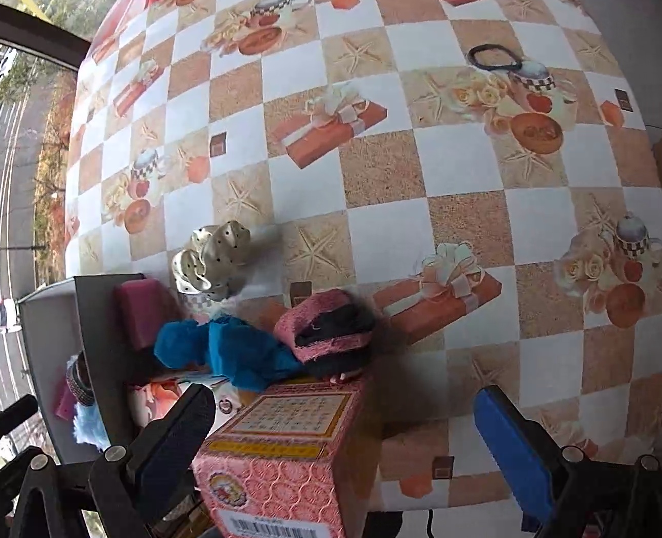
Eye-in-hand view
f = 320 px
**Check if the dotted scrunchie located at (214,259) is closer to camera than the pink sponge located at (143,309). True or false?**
True.

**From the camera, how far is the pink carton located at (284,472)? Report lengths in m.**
Approx. 0.115 m.

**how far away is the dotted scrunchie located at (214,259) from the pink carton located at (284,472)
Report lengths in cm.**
Approx. 16.5 cm.

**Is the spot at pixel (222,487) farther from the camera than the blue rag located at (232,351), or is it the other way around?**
The blue rag located at (232,351).

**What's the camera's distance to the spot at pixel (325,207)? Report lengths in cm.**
Approx. 26.3 cm.

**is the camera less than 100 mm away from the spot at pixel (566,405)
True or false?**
False.

